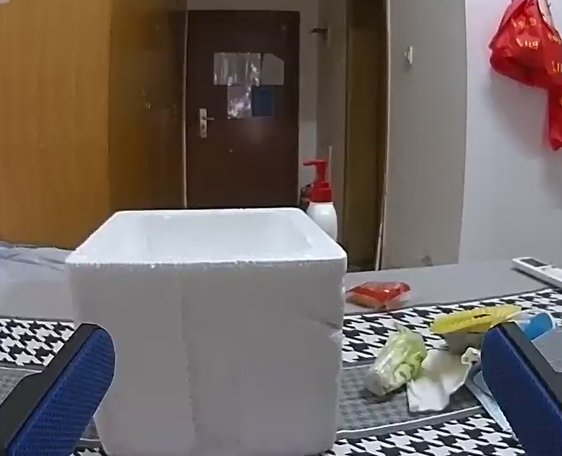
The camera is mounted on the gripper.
Can you tell if pixel <554, 392> is more than 4 cm away from the camera?
Yes.
How far does the camera sit from pixel <355, 309>? Report lengths in centimeters. Digits only.
58.9
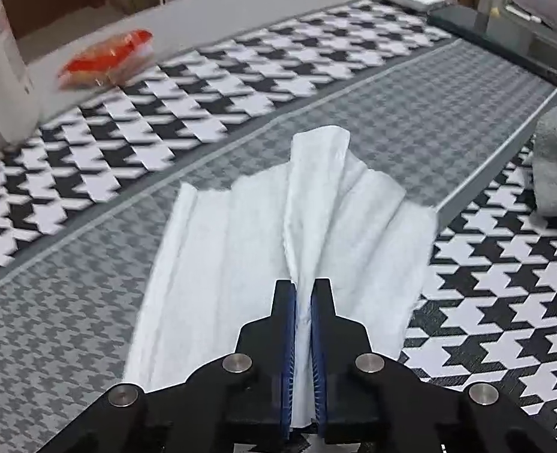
Can you tell if pixel <381, 312> is more than 9.4 cm away from the camera?
Yes.
How far does the camera sit from pixel <367, 352>? Report lengths in centimeters. Digits only.
8.8
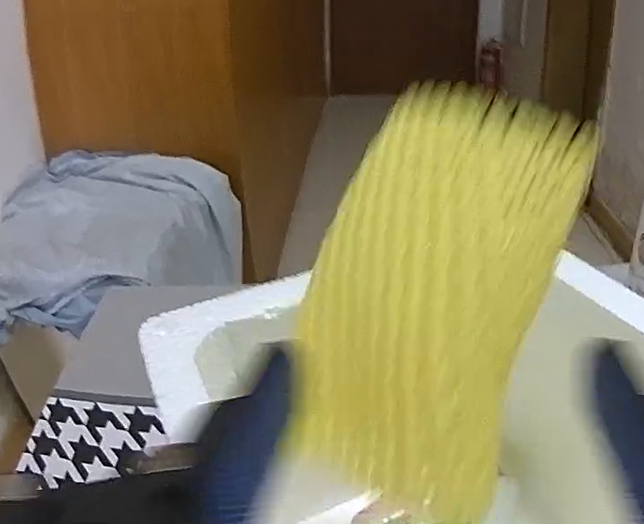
Can you tell if pixel <298, 94> is more than 500 cm away from the camera?
No.
How far does the camera sit from pixel <641, 334>? Report lengths in centimeters. Digits only.
17.7
